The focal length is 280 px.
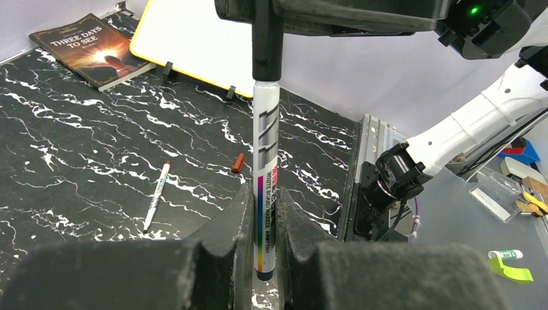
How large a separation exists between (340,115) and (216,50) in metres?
0.360

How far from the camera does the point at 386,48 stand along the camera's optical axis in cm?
64.7

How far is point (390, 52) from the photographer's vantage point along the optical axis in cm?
65.2

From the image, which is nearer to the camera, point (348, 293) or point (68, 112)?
point (348, 293)

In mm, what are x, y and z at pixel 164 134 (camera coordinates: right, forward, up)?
(-199, 532, 44)

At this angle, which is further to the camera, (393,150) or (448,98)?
(448,98)

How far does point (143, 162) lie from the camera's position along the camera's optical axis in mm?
482

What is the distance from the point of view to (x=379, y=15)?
9.7 cm

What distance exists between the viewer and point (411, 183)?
0.477 meters

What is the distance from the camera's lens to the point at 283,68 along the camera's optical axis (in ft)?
2.491

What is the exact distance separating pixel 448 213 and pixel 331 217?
0.314 meters

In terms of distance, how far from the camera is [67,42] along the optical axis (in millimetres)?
594

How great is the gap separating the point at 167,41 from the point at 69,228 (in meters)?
0.433

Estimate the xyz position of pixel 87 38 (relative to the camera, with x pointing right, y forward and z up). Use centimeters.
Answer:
(-40.4, 61.5, 26.6)

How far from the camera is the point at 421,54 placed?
633 mm

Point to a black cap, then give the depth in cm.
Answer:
[267, 39], 9.4 cm

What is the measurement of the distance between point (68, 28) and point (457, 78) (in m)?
0.899

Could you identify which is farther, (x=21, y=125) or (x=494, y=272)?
(x=494, y=272)
